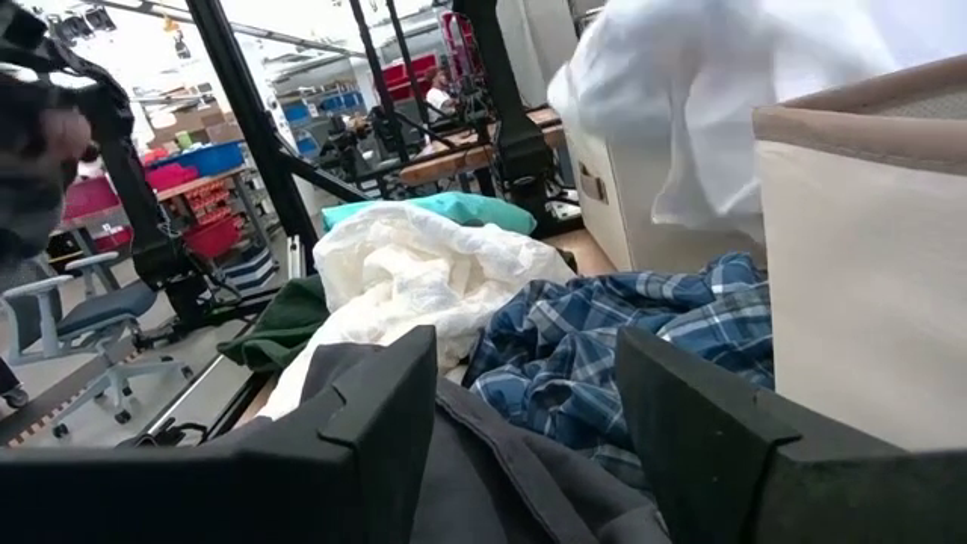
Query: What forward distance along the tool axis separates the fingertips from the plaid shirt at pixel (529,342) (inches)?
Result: 7.8
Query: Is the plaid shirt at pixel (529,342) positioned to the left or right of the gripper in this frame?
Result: right
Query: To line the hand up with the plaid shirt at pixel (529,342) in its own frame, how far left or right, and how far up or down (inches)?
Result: right by 0.9 / down by 4.2
